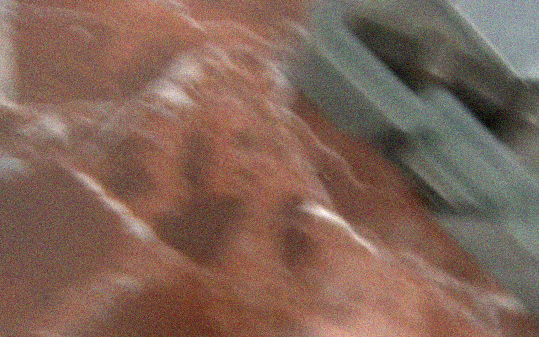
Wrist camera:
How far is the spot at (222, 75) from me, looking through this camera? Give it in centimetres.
12.6cm

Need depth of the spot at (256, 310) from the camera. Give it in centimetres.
12.3cm

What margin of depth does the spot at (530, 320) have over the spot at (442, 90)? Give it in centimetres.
5.8cm

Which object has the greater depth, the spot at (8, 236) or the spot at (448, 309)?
the spot at (448, 309)

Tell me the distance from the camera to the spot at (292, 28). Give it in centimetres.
13.1cm

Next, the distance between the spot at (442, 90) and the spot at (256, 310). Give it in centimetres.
8.7cm

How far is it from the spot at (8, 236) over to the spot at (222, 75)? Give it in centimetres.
8.4cm

